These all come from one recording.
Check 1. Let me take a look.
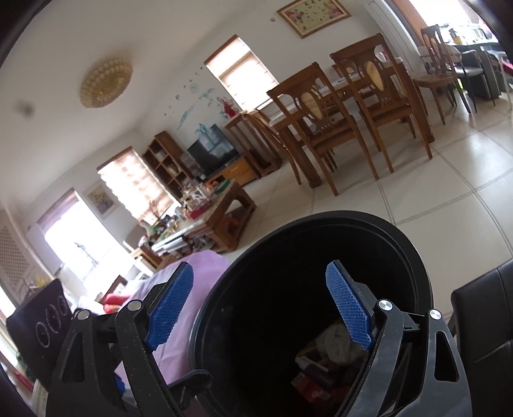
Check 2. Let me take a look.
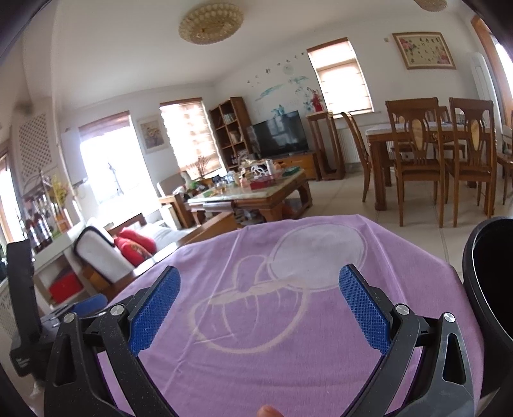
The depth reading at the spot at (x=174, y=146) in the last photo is 3.6 m.
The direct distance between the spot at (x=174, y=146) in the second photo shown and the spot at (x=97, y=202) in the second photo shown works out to 1.9 m.
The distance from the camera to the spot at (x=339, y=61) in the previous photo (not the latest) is 0.9 m.
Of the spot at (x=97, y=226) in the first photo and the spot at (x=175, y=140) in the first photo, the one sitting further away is the spot at (x=175, y=140) in the first photo.
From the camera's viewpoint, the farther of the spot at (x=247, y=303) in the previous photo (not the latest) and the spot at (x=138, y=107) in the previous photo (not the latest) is the spot at (x=138, y=107) in the previous photo (not the latest).
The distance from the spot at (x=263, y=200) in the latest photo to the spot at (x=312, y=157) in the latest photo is 1.8 m.
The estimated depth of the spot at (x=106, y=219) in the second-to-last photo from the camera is 3.1 m.
